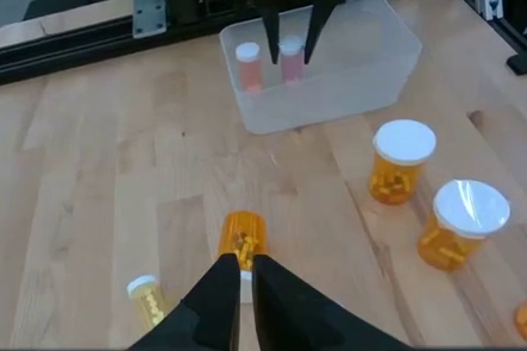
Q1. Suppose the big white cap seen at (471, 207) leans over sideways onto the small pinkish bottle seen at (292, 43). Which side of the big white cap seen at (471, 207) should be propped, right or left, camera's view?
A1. left

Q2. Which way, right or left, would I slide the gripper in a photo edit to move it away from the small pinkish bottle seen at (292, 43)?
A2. left

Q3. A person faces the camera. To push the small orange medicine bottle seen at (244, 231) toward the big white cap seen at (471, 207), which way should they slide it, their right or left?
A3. left

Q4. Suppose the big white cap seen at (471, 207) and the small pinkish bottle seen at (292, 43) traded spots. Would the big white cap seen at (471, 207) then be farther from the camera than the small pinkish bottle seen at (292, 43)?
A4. yes

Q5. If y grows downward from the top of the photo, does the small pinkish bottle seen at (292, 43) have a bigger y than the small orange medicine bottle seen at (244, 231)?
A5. no

